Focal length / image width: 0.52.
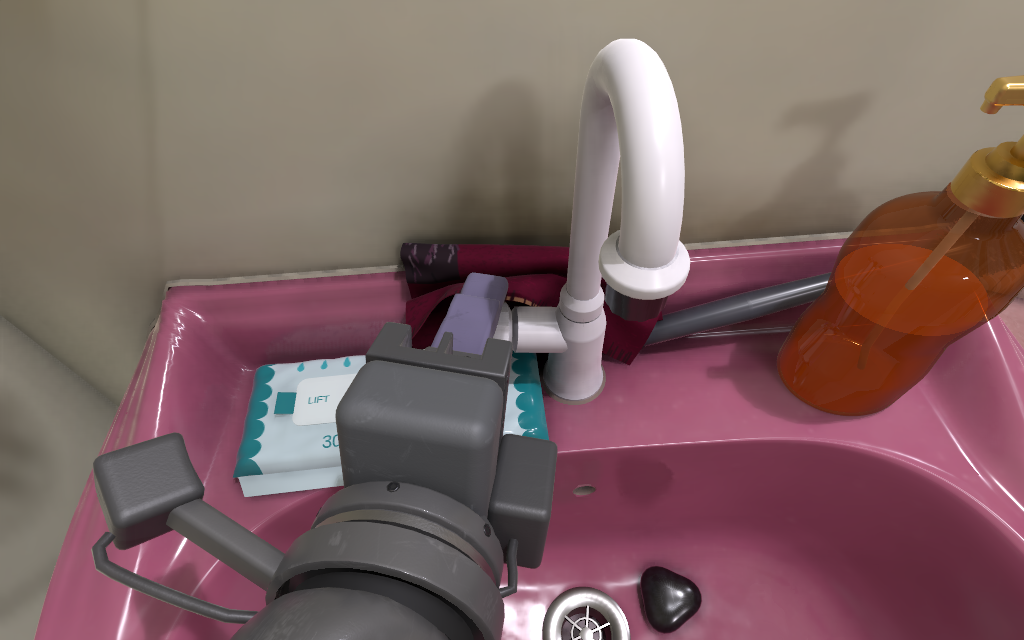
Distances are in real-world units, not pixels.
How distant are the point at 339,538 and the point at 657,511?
0.979ft

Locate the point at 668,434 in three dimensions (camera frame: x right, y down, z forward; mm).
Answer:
(90, 66, 313)

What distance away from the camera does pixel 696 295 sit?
13.29 inches

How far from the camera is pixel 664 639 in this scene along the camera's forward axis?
39.4cm

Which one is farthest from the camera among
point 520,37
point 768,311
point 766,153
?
point 768,311

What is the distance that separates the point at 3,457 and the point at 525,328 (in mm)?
331

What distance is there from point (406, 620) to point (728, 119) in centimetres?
25.1

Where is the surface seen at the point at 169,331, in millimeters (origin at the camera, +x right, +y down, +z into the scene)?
(-197, 7, 312)

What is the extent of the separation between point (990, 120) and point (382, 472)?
336 mm

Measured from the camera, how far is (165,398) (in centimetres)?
29.9

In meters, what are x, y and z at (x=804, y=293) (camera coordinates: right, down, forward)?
(0.171, -0.015, 0.318)

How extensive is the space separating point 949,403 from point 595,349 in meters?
0.21

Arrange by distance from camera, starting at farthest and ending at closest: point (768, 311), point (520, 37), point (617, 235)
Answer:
point (768, 311) → point (520, 37) → point (617, 235)

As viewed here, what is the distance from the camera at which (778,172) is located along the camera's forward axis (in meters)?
0.29

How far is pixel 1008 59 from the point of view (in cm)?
24.9

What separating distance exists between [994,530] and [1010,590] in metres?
0.03

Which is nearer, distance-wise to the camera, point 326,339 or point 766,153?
point 766,153

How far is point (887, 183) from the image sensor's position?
0.997 ft

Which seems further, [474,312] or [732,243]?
[732,243]

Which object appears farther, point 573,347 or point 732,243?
point 732,243

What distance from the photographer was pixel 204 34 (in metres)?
0.21

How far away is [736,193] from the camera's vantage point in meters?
0.30

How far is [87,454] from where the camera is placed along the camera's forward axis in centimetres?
39.7
